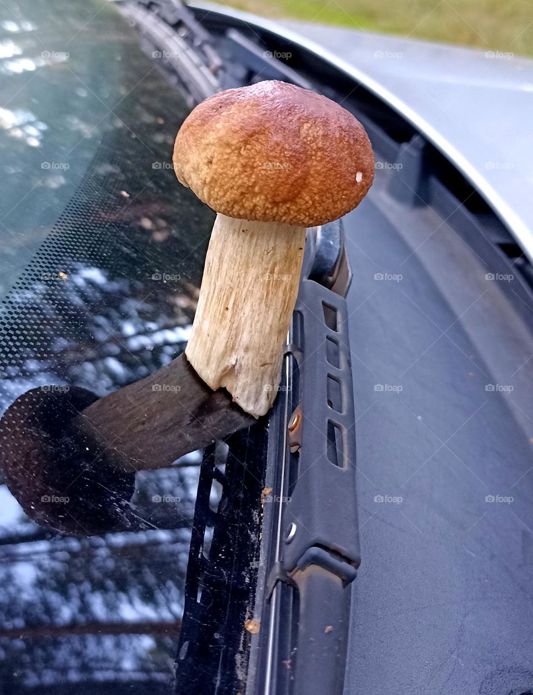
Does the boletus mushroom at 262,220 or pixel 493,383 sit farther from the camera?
pixel 493,383

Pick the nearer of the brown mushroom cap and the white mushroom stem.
brown mushroom cap

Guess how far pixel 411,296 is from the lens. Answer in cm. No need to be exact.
41

